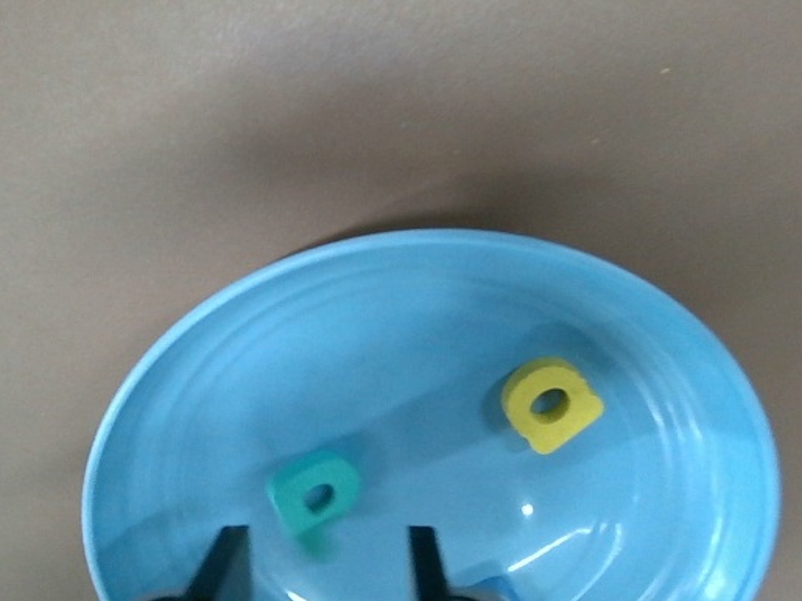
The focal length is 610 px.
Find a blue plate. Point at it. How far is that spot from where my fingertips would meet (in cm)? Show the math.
Where the fingertips would meet: pixel (326, 558), depth: about 16.4 cm
Blue plate: pixel (407, 324), depth: about 16.4 cm
Ahead = object depth - fingertip depth = 16.4 - 16.4 = 0.0 cm
Right of the fingertips: about 2.2 cm
Down from the fingertips: about -6.4 cm
Total distance = sqrt(ahead^2 + right^2 + down^2) = sqrt(0.0^2 + 2.2^2 + (-6.4)^2) = 6.8 cm
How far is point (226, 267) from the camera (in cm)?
16.8
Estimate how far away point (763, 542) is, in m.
0.169
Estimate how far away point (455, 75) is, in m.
0.148
